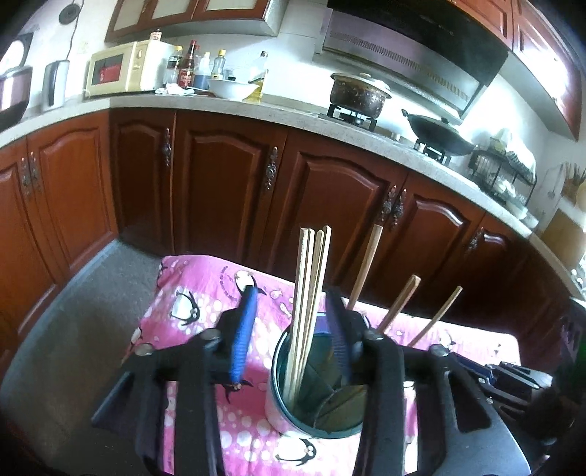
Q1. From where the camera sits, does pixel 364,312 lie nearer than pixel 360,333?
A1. No.

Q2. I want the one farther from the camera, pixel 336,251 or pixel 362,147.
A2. Pixel 336,251.

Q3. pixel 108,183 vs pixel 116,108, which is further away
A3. Pixel 108,183.

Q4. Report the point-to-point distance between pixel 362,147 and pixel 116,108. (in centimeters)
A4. Approx. 95.6cm.

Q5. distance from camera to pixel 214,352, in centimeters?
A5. Approx. 7.1cm.

